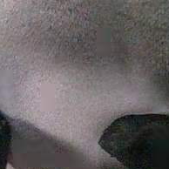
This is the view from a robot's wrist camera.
Looking at this photo, what's the depth of the grey fabric seen at (x=49, y=63) in centimetres? Round it. Tell me briefly.
Answer:
Roughly 9 centimetres from the viewpoint.
Tell me if pixel (x=145, y=23) is nearer to the camera than 3 centimetres. True or false?
Answer:
false
Checking: how far is pixel (x=122, y=71) from my camera right now in centimetres? Round it. Tell me briefly.
Answer:
Roughly 9 centimetres from the viewpoint.
How far is pixel (x=117, y=84) to pixel (x=20, y=52) in centimetres? Round it. Tell me briefly.
Answer:
About 3 centimetres.
Find the depth of pixel (x=84, y=132). [centimetres] Round it. Tell me briefly.
Answer:
Maybe 10 centimetres.
Pixel (x=84, y=132) from the grey fabric seen at (x=49, y=63), distance in centimetres? Round it. Tell me briefly.
Answer:
Around 2 centimetres.
Compute the depth of pixel (x=148, y=90) in camera coordinates. [centimetres] Round it. Tell me briefly.
Answer:
Approximately 9 centimetres.
